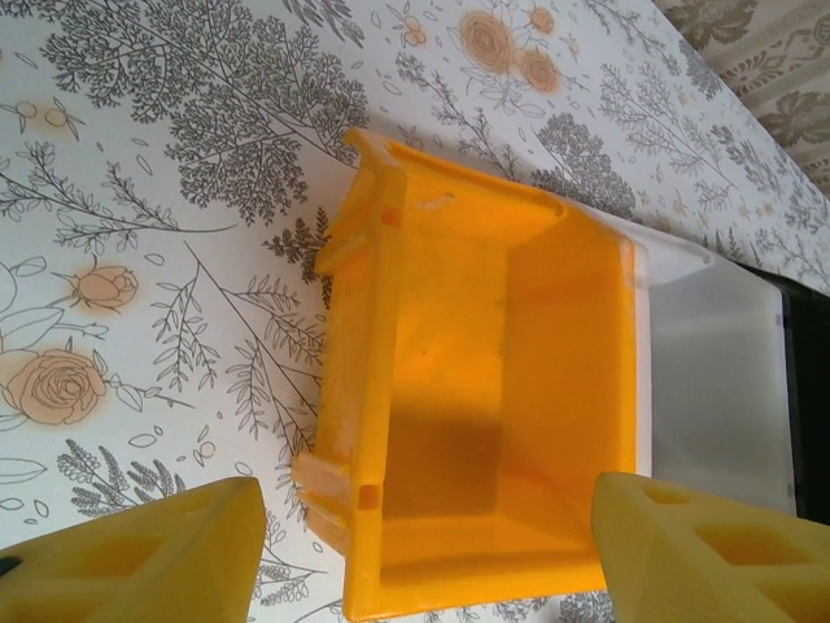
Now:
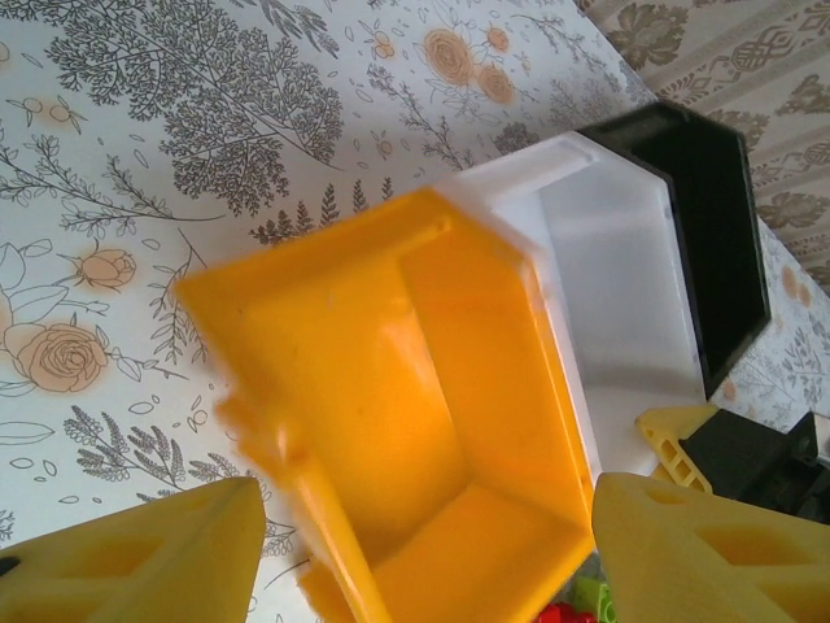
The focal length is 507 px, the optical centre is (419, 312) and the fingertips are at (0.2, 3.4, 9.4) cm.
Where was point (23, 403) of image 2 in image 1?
[13, 437]
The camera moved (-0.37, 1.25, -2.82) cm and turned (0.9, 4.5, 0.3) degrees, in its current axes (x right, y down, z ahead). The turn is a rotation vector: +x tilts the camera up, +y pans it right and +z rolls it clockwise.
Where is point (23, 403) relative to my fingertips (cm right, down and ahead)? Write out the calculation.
In image 1: (13, 437)
Lens distortion: small
With the camera's turn undone = (13, 437) rotated by (-0.9, -4.5, -0.3) degrees = (-58, 457)
Parallax in x = -58 − 23 = -81 px
Pixels from centre = -58 − 419 = -477 px
Depth = (focal length × move right − pixels from centre × move ahead) / parallax = (507 × (-0.37) − (-477) × (-2.82)) / (-81) = (-187.59 − 1345.14) / (-81) = -1532.73 / (-81) = 18.9 cm
Right of the camera ≈ -14.9 cm
Down from the camera ≈ 3.4 cm
Offset = (right, down, depth) − fingertips = (-14.9, 3.4, 18.9) − (0.2, 3.4, 9.4) = (-15.1, 0.0, 9.5) cm
Between the fingers? no
